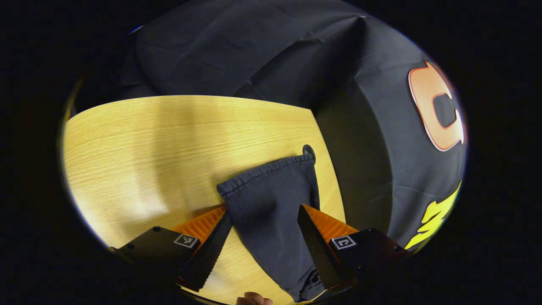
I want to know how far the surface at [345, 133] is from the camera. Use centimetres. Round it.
Looks like 32 centimetres.
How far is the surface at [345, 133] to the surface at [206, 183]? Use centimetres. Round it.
Best guess: 35 centimetres.
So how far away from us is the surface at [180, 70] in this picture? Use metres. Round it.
It's 0.24 metres away.
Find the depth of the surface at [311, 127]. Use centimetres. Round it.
Maybe 34 centimetres.
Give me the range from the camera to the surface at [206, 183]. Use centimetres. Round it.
Looks like 12 centimetres.
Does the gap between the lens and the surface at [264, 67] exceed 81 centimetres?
Nope.
